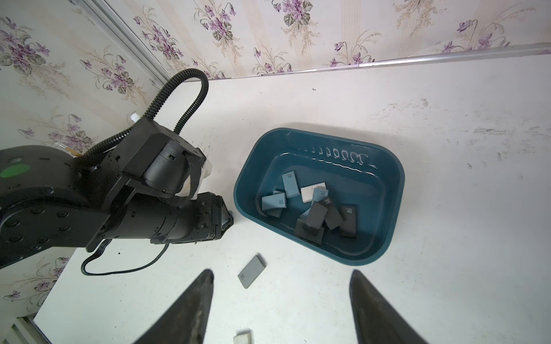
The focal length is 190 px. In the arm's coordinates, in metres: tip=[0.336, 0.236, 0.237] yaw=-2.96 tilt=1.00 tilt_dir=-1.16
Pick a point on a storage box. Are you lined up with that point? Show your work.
Storage box: at (382, 179)
Spot straight below the gripper: (330, 283)
Gap right in the picture ≈ 0.102 m
Gap up in the picture ≈ 0.140 m
Picture right, in the arm's axes = (cos(yaw), sin(yaw)) = (cos(-2.96), sin(-2.96)) = (-0.984, -0.181)
Picture up, in the arm's axes = (-sin(yaw), cos(yaw)) = (0.181, -0.984)
Move = gap right × picture right + gap up × picture up = 0.102 × (-0.984, -0.181) + 0.140 × (0.181, -0.984) = (-0.075, -0.156) m
New position = tip + move = (0.336, 0.236) + (-0.075, -0.156) = (0.261, 0.080) m
Length of the move = √((-0.075)² + (-0.156)²) = 0.173 m
Lined up (within 0.02 m)? 0.173 ≥ 0.02, so no
